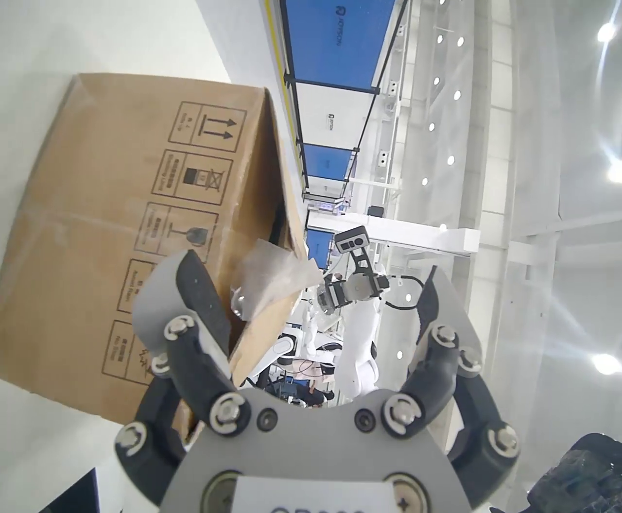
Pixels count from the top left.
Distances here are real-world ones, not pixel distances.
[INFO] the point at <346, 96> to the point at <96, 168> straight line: 129.8 in.
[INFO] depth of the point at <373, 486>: 1.8 in.
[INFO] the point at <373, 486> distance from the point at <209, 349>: 2.4 in.
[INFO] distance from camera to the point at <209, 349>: 3.1 in.
